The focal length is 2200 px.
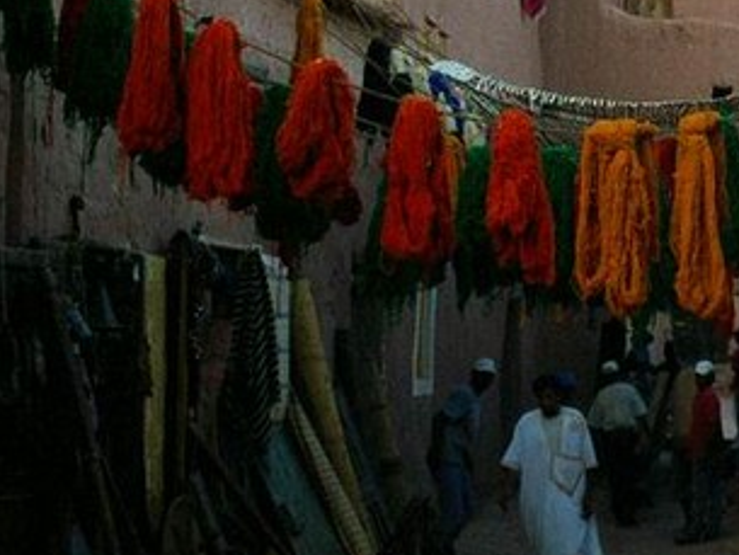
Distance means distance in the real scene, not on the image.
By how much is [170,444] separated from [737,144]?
8.71 ft

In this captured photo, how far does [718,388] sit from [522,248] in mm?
7856

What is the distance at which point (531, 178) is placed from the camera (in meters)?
9.02

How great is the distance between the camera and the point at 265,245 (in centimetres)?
1171

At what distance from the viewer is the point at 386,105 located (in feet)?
42.6

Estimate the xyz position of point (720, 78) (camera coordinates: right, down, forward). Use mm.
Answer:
(3697, -2112, 23096)

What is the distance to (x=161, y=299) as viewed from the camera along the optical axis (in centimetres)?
874

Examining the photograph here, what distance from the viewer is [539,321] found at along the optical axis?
21.7 metres

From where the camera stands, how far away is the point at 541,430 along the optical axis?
12171mm

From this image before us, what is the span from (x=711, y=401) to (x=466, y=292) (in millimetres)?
4457

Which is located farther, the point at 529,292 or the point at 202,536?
the point at 529,292

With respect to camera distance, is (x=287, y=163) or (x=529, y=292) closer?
(x=287, y=163)

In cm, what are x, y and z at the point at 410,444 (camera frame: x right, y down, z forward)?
(28, 113, 1498)

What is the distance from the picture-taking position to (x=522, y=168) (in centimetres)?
900

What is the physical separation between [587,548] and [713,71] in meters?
12.0

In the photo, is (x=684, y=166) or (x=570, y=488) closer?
(x=684, y=166)

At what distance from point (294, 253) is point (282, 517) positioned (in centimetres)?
132

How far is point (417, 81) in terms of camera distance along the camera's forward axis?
12906mm

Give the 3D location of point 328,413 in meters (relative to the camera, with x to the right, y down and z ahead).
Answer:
(-0.20, 0.67, 10.99)

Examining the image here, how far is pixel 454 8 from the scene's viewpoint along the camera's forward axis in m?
17.9

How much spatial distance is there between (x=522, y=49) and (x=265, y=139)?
44.0 feet
